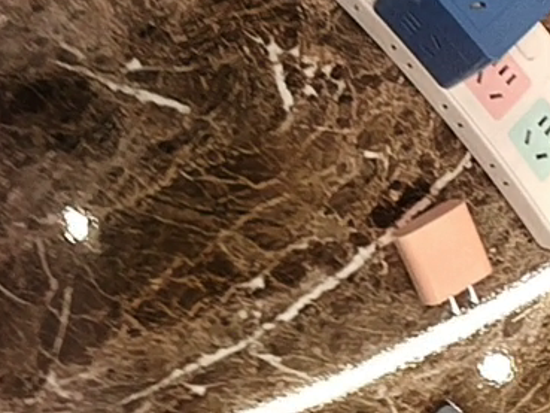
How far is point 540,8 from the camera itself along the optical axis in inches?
7.48

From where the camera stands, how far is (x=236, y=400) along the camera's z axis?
283 millimetres

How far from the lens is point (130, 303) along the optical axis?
0.278m

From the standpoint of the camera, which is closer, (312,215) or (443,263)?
(443,263)

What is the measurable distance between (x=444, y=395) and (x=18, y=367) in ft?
0.857

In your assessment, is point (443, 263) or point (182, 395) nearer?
point (443, 263)

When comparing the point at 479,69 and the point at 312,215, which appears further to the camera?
the point at 312,215

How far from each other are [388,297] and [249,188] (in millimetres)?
100

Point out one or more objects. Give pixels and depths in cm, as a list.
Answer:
- pink plug [441,254]: 25.7 cm

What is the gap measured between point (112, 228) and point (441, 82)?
19.3 cm

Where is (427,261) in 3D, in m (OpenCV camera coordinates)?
(0.079, 0.028, 0.257)

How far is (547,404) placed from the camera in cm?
29.2

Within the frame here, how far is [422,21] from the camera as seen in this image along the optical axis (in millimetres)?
213

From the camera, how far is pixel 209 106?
0.903ft

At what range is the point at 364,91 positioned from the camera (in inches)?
10.97

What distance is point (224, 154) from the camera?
0.277 metres

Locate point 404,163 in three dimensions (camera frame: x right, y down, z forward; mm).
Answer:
(73, -24, 281)

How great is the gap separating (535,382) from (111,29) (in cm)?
34.1
